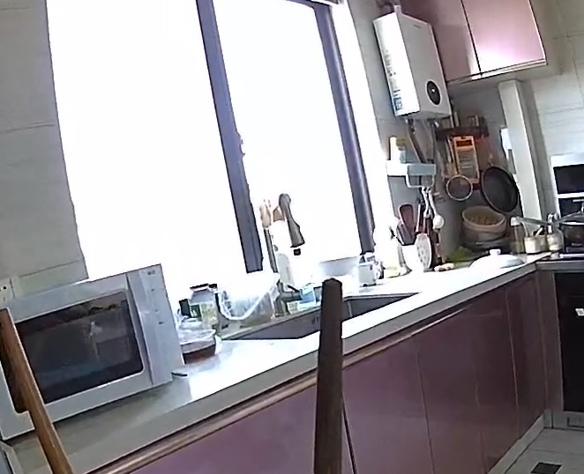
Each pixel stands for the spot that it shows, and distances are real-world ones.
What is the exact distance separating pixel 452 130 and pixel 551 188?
0.60m

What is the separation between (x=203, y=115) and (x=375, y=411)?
4.092 feet

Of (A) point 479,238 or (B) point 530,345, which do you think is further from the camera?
(A) point 479,238

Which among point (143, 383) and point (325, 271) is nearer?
point (143, 383)

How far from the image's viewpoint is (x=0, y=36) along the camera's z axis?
1324mm

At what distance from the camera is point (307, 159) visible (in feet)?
7.86

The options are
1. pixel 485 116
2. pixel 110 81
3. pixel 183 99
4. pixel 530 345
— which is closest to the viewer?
pixel 110 81

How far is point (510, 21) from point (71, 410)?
256.0 centimetres

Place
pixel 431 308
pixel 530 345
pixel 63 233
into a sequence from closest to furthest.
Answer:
pixel 63 233
pixel 431 308
pixel 530 345

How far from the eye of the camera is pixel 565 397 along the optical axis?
2168mm

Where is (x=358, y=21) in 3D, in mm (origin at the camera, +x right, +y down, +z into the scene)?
(305, -1096, 2542)

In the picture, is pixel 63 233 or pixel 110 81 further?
pixel 110 81

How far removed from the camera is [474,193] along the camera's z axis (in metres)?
2.80

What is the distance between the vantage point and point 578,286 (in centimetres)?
209.6

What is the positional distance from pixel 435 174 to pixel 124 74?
1583 millimetres

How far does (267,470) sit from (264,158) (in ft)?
4.63

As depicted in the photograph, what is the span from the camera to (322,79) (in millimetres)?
2555

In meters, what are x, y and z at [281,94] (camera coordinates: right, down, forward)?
(-0.048, -0.633, 2.330)

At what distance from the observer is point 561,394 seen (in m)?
2.18

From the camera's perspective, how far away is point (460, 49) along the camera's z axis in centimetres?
265.6

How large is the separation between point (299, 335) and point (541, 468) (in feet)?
3.86

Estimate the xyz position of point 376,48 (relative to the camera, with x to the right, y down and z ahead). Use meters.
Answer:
(0.396, -0.966, 2.589)

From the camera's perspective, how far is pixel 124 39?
177.0 cm
